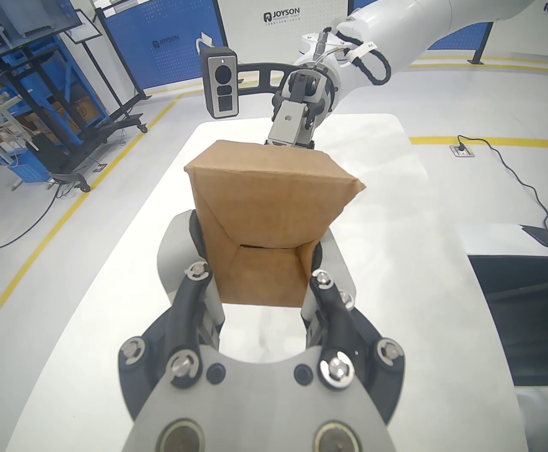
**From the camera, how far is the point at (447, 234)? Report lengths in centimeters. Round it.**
31 centimeters

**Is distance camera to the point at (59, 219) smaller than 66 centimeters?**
No

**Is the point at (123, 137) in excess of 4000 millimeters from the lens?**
No

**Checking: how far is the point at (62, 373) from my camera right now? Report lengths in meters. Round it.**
0.25 meters

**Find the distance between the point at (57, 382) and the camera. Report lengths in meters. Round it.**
0.25 meters

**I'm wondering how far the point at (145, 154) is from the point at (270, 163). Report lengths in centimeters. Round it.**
227 centimeters

